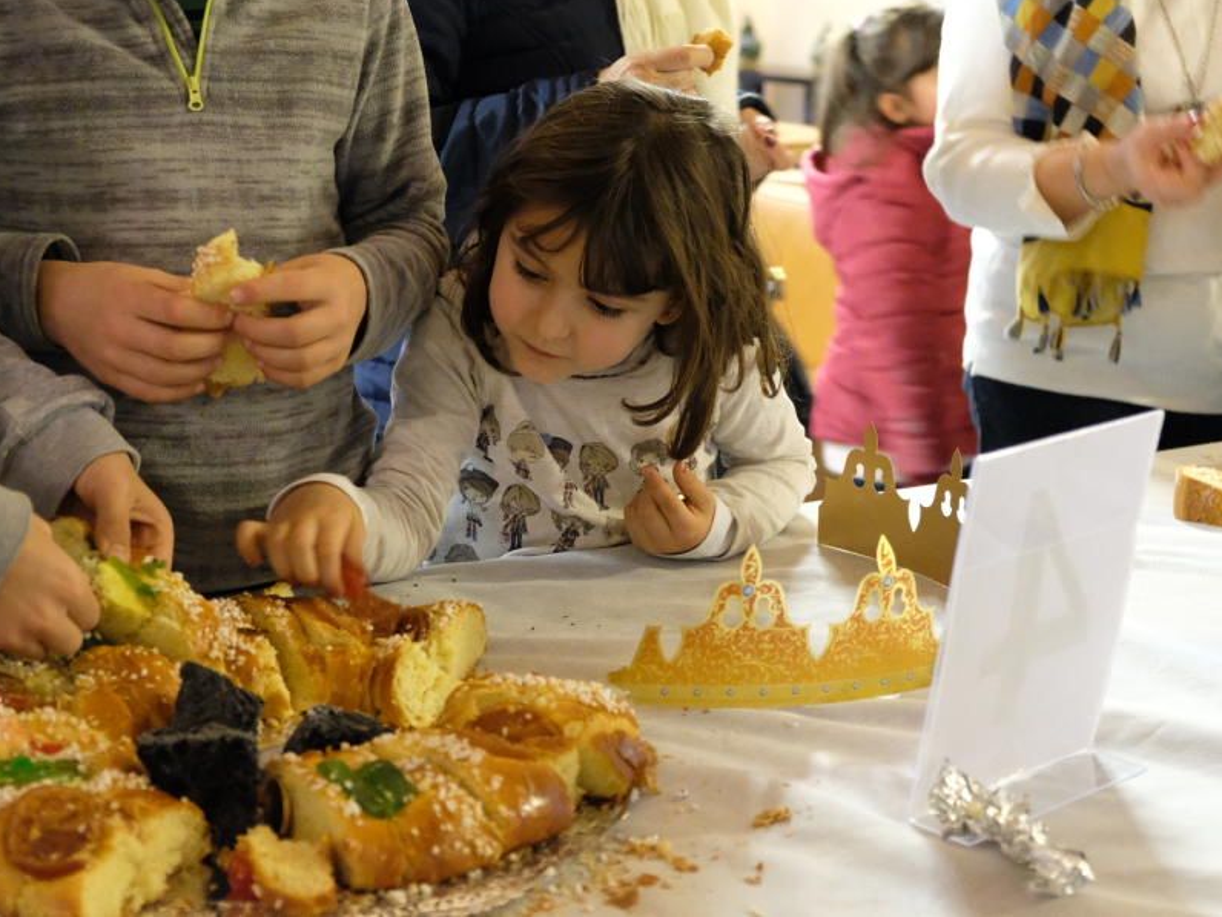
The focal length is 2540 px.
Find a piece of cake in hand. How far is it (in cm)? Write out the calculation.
Pixel: (217, 292)
Edges: (220, 234), (235, 387)
Apparent size = sqrt((235 - 220)^2 + (387 - 234)^2) = 154 px
True size ≈ 8.4 cm
Depth = focal length * true size / apparent size = 2540 * 8.4 / 154 = 138.5 cm
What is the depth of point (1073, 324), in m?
1.848
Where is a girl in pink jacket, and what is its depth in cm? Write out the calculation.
Pixel: (891, 254)
Edges: (877, 14), (904, 484)
Apparent size = sqrt((904 - 877)^2 + (484 - 14)^2) = 471 px
True size ≈ 50.5 cm
Depth = focal length * true size / apparent size = 2540 * 50.5 / 471 = 272.3 cm
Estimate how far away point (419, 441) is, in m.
1.532
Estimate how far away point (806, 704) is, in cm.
131.7
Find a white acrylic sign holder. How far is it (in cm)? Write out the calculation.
Pixel: (1038, 618)
Edges: (974, 839), (1084, 430)
Apparent size = sqrt((1084 - 974)^2 + (839 - 430)^2) = 424 px
True size ≈ 20.6 cm
Depth = focal length * true size / apparent size = 2540 * 20.6 / 424 = 123.4 cm
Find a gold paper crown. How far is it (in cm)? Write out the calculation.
Pixel: (782, 648)
Edges: (610, 676), (932, 627)
Apparent size = sqrt((932 - 610)^2 + (676 - 627)^2) = 326 px
True size ≈ 17.1 cm
Depth = focal length * true size / apparent size = 2540 * 17.1 / 326 = 133.2 cm
